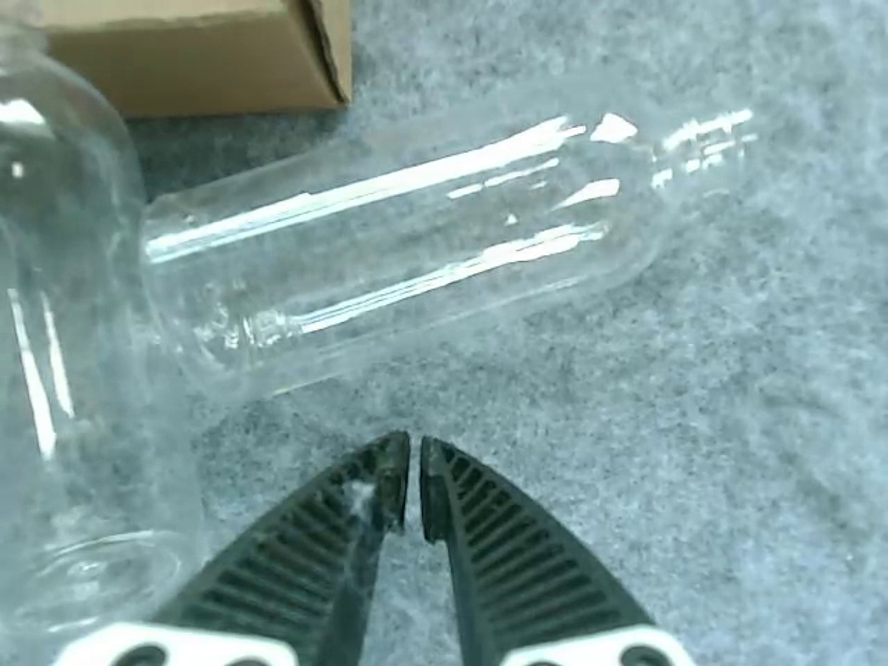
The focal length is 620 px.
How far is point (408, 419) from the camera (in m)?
0.137
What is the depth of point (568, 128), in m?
0.144
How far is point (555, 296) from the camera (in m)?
0.140
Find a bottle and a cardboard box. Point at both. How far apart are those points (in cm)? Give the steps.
Bottle: at (297, 269), depth ≈ 14.3 cm
Cardboard box: at (161, 56), depth ≈ 11.8 cm
Offset in the image plane ≈ 4.2 cm
Depth offset = 14.3 − 11.8 = 2.5 cm
Distance = √(offset in the image plane² + depth offset²) = √(4.2² + 2.5²) = 4.9 cm
